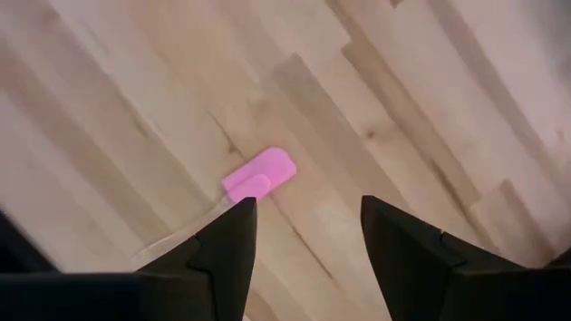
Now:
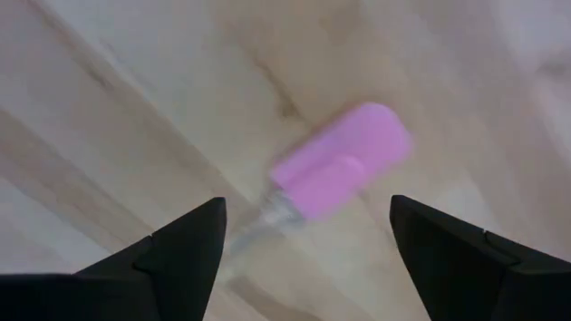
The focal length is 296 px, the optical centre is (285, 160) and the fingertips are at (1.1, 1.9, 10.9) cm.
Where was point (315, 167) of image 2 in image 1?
[246, 181]
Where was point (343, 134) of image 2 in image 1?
[260, 163]
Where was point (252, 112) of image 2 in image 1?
[214, 150]
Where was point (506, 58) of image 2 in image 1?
[345, 126]
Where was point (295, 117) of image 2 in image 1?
[236, 153]
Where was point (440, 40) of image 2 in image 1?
[309, 116]
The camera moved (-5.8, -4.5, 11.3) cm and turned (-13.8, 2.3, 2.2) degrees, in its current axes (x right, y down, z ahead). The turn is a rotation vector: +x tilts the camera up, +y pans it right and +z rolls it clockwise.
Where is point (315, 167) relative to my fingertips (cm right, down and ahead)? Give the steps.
In image 1: (246, 181)
Lens distortion: small
With the camera's turn undone = (246, 181) rotated by (13.8, -2.3, -2.2) degrees = (233, 111)
Shift in x = 233 - 315 = -82 px
Pixels from centre = 233 - 285 = -52 px
Depth = (focal length × move right - pixels from centre × move ahead) / shift = (296 × (-5.8) - (-52) × 11.3) / (-82) = (-1716.8 - (-587.6)) / (-82) = -1129.2 / (-82) = 13.8 cm
Right of the camera = (x - centre x) × depth / focal length = (315 - 285) × 13.8 / 296 = 1.4 cm
Down from the camera = (y - centre y) × depth / focal length = (167 - 160) × 13.8 / 296 = 0.3 cm
From the fingertips = (right, down, depth) - fingertips = (1.4, 0.3, 13.8) - (1.1, 1.9, 10.9) = (0.3, -1.6, 2.9) cm
Would the fingertips close on that exact spot? no
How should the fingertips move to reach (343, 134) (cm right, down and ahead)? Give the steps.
In image 1: (260, 163)
Lens distortion: small
With the camera's turn undone = (260, 163) rotated by (13.8, -2.3, -2.2) degrees = (246, 92)
Shift in x = 246 - 343 = -97 px
Pixels from centre = 246 - 285 = -39 px
Depth = (focal length × move right - pixels from centre × move ahead) / shift = (296 × (-5.8) - (-39) × 11.3) / (-97) = (-1716.8 - (-440.7)) / (-97) = -1276.1 / (-97) = 13.2 cm
Right of the camera = (x - centre x) × depth / focal length = (343 - 285) × 13.2 / 296 = 2.6 cm
Down from the camera = (y - centre y) × depth / focal length = (134 - 160) × 13.2 / 296 = -1.2 cm
From the fingertips = (right, down, depth) - fingertips = (2.6, -1.2, 13.2) - (1.1, 1.9, 10.9) = (1.5, -3.1, 2.3) cm
Would the fingertips close on that exact spot? no
